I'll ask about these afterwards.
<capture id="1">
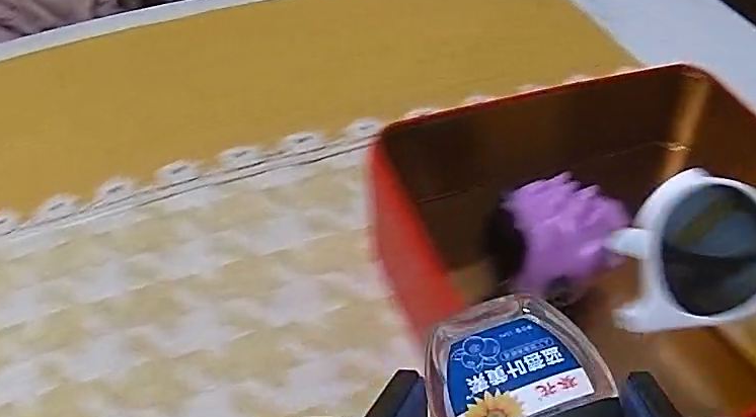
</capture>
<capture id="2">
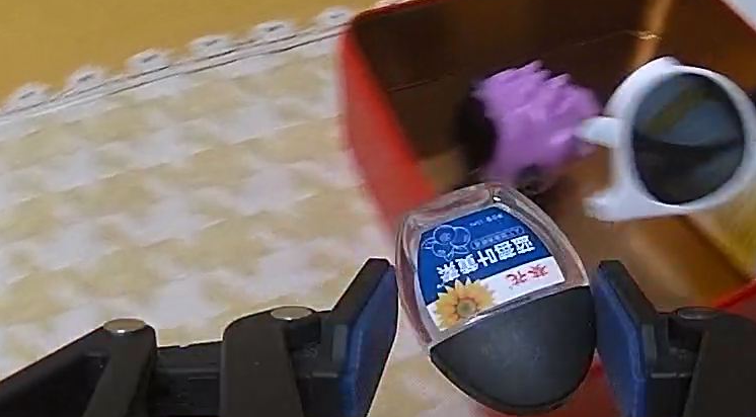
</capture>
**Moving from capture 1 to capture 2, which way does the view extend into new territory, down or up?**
down

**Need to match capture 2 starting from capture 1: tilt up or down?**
down

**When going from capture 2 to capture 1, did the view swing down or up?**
up

